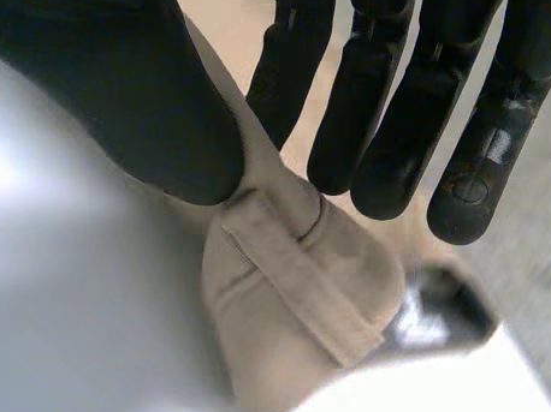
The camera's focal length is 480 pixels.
Estimate how far from the lens the spot at pixel (516, 234) is. Answer: ~0.511 meters
I need to know: is the spot at pixel (531, 147) nearer the camera than the spot at pixel (477, 357) is? (Y/N) Answer: N
How far is the spot at pixel (535, 239) from where the picture was taken? Answer: ~0.499 meters
Give the depth of the spot at pixel (541, 296) relative to the camera. Answer: ~0.492 meters
